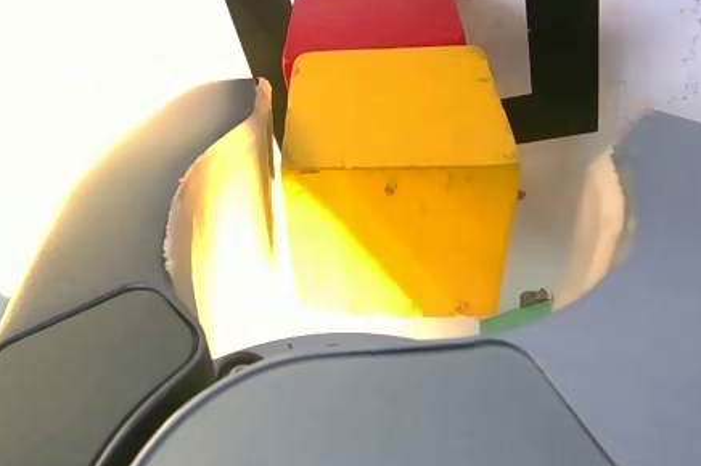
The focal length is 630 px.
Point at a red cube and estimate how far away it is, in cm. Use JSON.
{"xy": [373, 18], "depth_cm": 14.8}
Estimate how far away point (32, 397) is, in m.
0.06
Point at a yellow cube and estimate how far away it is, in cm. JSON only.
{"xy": [397, 177], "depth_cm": 10.8}
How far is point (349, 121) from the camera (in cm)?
11.8
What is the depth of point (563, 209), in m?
0.21
